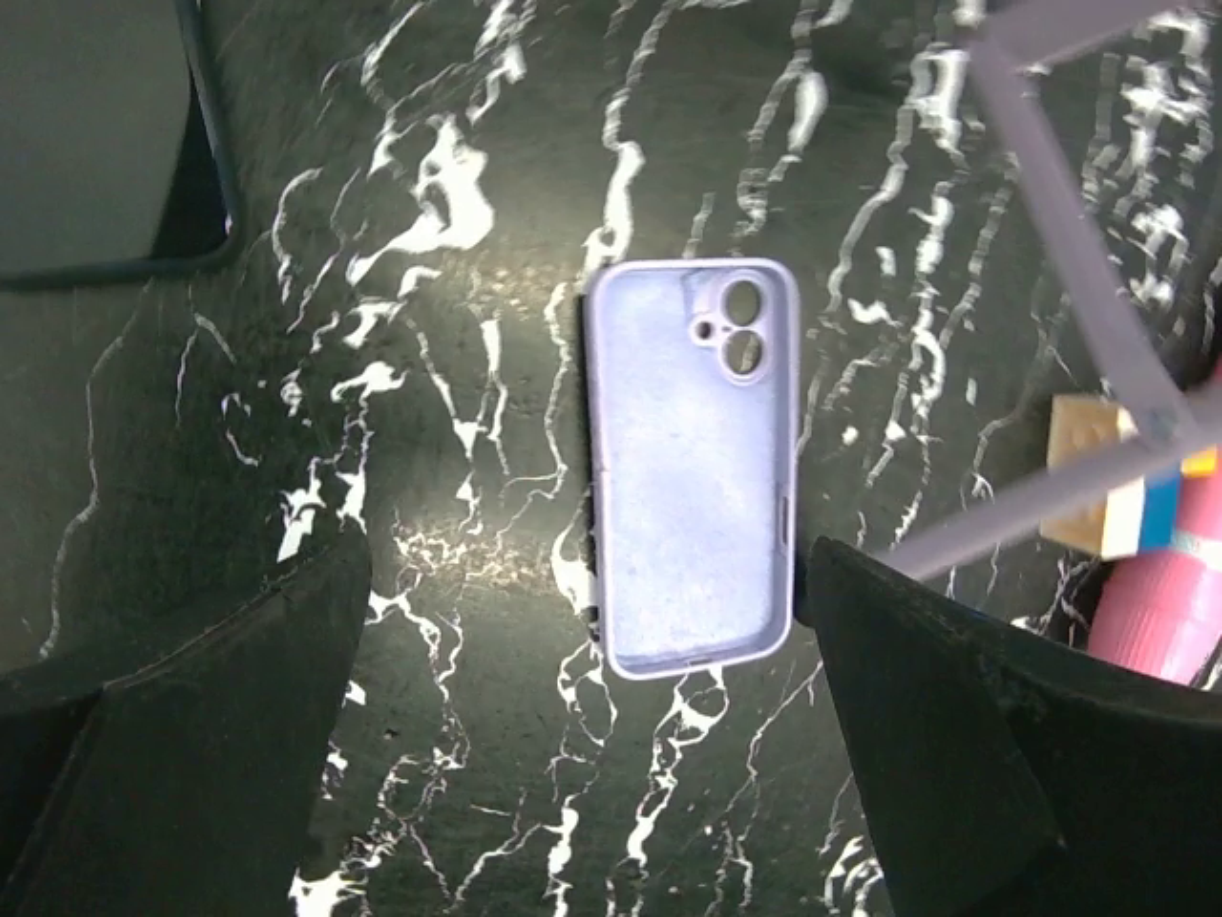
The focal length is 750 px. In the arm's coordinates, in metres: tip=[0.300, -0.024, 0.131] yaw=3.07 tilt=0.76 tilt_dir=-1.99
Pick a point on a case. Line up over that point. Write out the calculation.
Case: at (692, 469)
Where the gripper would land: (487, 463)
Error right in the image ≈ 0.075 m
Error up in the image ≈ -0.005 m
Image right, in the arm's axes = (cos(yaw), sin(yaw)) = (cos(3.07), sin(3.07)) = (-0.997, 0.072)
Image up, in the arm's axes = (-sin(yaw), cos(yaw)) = (-0.072, -0.997)
Move = error right · image right + error up · image up = 0.075 · (-0.997, 0.072) + (-0.005) · (-0.072, -0.997) = (-0.074, 0.010) m
Target = tip + move = (0.300, -0.024) + (-0.074, 0.010) = (0.226, -0.014) m
Length of the move = √((-0.074)² + 0.010²) = 0.075 m
Lined up to begin with (within 0.02 m)? 0.075 ≥ 0.02, so no
